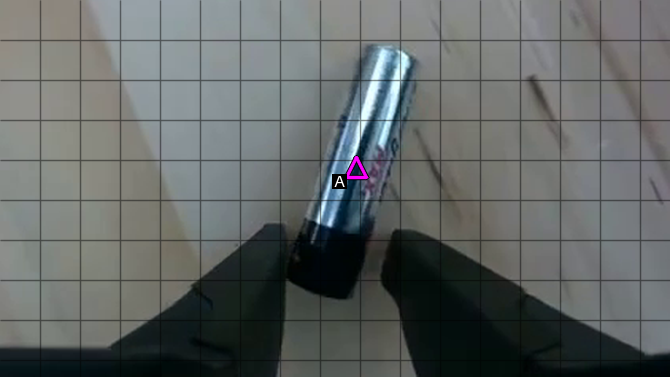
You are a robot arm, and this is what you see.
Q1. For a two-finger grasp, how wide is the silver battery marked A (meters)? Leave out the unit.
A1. 0.012

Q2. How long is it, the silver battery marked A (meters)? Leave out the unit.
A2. 0.048

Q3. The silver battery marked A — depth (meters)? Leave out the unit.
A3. 0.095

